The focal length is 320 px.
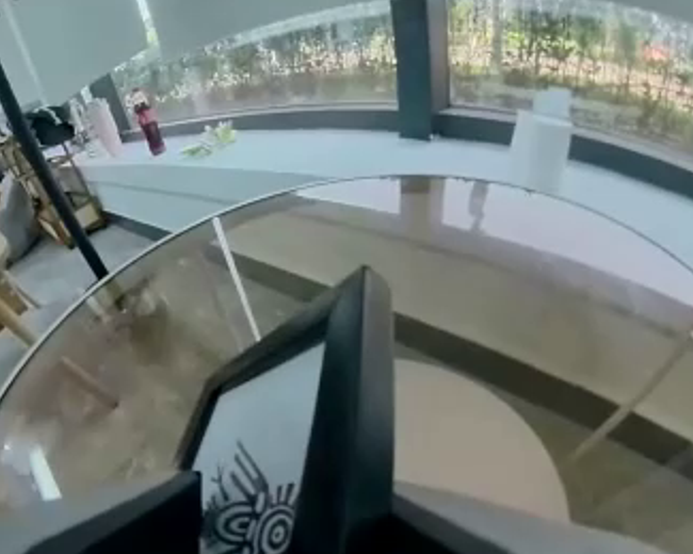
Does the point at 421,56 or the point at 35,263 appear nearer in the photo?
the point at 421,56

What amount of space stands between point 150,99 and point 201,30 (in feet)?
2.53

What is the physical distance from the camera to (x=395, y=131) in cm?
79.2

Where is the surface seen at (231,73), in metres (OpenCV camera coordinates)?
(-0.381, -0.750, 1.024)

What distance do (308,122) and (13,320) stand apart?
90.2 centimetres

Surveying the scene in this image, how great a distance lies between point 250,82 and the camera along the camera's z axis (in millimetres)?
1018

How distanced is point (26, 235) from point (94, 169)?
3.006 feet

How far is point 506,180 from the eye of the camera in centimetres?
55.1

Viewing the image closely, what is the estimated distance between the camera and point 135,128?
141.8cm

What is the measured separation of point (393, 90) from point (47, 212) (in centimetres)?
227.6

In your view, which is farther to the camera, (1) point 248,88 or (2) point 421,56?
(1) point 248,88

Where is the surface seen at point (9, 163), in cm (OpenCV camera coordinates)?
(-247.8, -97.8, 157.5)

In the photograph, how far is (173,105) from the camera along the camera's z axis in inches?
49.49

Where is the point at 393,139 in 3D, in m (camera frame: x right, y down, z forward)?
(0.117, -0.322, 0.751)

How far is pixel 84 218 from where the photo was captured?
1.46 meters

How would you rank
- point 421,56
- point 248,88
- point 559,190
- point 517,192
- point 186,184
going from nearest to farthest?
point 517,192
point 559,190
point 421,56
point 186,184
point 248,88

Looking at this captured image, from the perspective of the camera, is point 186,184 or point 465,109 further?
point 186,184

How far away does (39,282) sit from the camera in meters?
1.24

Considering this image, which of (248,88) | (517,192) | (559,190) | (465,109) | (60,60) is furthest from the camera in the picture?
(60,60)

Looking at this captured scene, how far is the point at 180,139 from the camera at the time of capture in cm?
114.7

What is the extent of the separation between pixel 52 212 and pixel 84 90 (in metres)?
0.87

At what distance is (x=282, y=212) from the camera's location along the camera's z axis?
0.38 meters

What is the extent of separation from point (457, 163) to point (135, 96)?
3.425 ft
